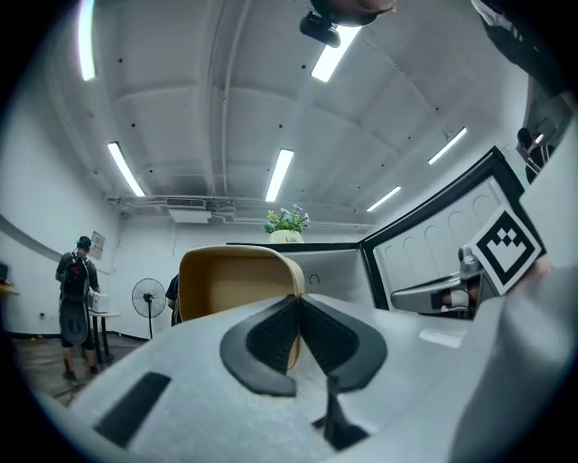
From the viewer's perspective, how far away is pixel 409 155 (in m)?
2.802

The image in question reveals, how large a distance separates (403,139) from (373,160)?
3.061ft

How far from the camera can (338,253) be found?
368 mm

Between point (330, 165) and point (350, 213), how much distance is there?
223.3 centimetres

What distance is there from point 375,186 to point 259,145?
3.668 m

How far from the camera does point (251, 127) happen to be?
195.7cm

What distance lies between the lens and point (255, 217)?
127.57 inches

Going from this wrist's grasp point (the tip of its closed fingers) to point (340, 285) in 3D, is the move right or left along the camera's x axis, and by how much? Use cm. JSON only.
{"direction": "right", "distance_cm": 17.4}

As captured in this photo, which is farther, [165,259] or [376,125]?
[165,259]

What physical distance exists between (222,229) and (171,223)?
4.547 ft

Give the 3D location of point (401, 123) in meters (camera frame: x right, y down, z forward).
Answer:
(2.391, -2.327, 2.007)

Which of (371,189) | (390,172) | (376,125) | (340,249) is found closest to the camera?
(340,249)

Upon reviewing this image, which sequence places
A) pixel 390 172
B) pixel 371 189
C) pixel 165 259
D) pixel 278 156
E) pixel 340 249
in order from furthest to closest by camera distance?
pixel 371 189
pixel 390 172
pixel 165 259
pixel 278 156
pixel 340 249

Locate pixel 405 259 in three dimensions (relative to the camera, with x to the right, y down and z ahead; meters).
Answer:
(0.275, 0.069, 0.267)

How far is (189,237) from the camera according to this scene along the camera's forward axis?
2.849 metres

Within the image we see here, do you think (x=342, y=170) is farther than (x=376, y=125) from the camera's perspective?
Yes

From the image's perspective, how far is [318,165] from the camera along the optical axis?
2995 millimetres

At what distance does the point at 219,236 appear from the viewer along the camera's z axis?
311.7 cm

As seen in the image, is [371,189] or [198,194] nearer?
[198,194]

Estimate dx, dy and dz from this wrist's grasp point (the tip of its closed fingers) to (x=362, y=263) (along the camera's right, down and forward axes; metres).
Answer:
(0.216, 0.051, 0.284)

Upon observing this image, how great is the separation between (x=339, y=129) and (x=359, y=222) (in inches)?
131.61

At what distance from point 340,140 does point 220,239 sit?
11.461ft

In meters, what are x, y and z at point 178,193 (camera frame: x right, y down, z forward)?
(-2.739, -0.882, 2.692)

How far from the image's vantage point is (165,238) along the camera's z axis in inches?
103.15

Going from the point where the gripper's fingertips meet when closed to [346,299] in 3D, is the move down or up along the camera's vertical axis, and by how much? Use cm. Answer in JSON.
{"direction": "down", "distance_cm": 19.3}

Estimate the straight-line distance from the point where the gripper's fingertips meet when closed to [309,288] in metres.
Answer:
0.440

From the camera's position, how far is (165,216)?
110.36 inches
